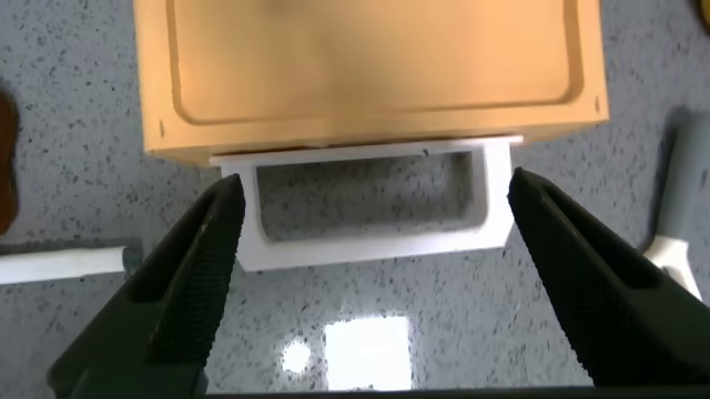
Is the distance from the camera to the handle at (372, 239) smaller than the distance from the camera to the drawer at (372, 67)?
No.

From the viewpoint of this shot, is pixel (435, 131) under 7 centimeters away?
No.

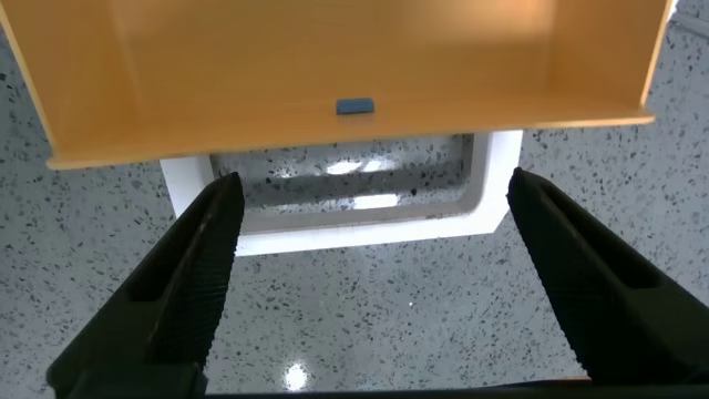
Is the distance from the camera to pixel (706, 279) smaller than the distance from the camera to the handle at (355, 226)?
No.

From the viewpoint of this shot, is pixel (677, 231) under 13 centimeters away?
No.

